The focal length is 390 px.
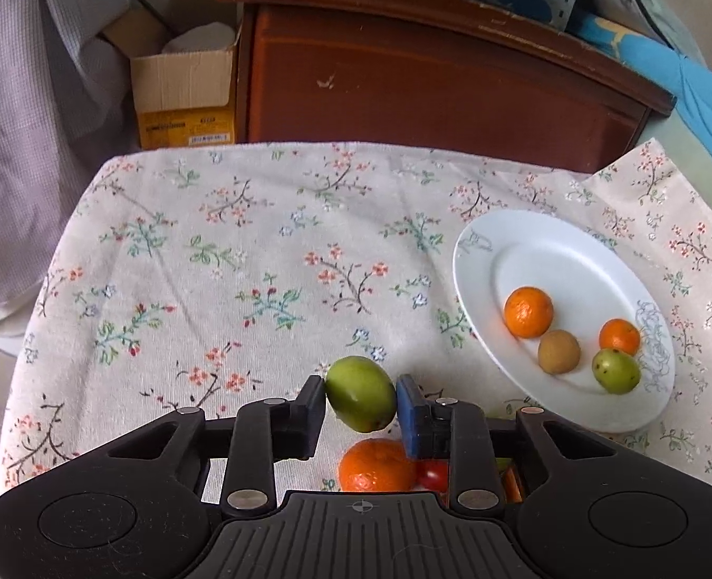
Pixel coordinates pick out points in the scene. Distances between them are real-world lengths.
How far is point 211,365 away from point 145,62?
0.373 m

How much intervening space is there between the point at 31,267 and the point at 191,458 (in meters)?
0.491

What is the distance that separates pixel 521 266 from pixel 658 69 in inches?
14.36

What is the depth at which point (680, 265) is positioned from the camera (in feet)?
1.071

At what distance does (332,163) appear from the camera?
1.087ft

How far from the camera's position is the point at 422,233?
0.299 metres

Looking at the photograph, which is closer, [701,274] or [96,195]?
[96,195]

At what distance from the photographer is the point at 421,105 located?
0.328 metres

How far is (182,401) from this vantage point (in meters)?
0.178

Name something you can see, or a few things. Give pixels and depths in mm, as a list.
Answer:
- round white plate (516, 253): 293 mm
- small green oval fruit (361, 392): 149 mm

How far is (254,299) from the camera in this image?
23.0 centimetres

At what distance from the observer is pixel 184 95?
38.8cm

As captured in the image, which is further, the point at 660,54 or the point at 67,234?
the point at 660,54

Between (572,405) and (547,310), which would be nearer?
(572,405)

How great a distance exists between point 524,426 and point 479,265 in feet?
0.632

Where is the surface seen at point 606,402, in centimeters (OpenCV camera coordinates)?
(15.9, 7.2, 20.6)

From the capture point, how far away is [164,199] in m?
0.274

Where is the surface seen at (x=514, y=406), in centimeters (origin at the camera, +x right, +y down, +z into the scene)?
(9.2, 6.8, 20.9)
